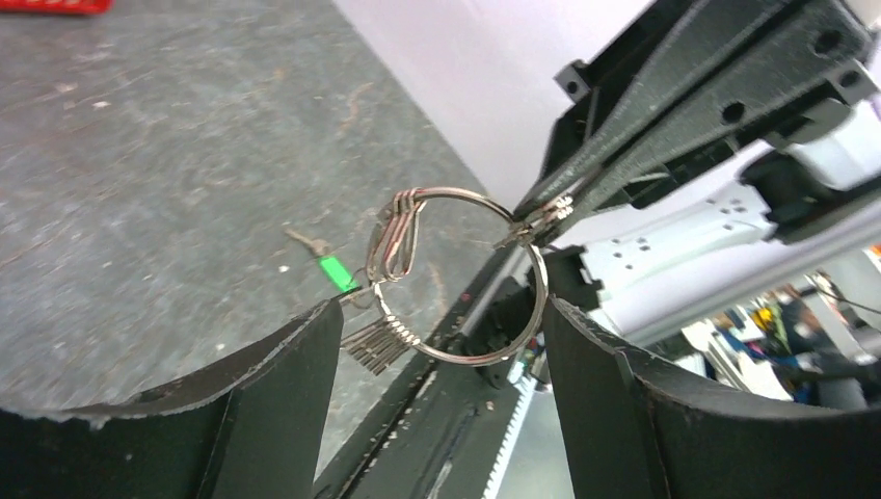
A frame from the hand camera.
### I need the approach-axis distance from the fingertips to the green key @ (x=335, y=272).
For the fingertips to be even with the green key @ (x=335, y=272), the arm must advance 19.4 centimeters.

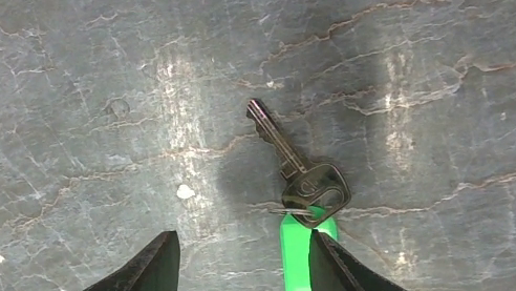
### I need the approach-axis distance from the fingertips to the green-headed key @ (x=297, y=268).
For the fingertips to be even with the green-headed key @ (x=297, y=268), the arm must advance 0.9 centimeters.

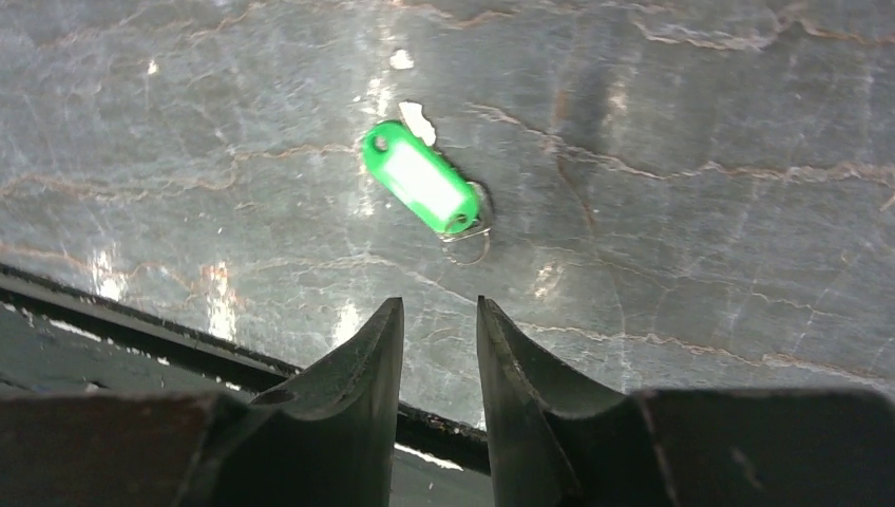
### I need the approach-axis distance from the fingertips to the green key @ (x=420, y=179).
For the fingertips to be even with the green key @ (x=420, y=179), the arm must advance 4.2 centimeters.

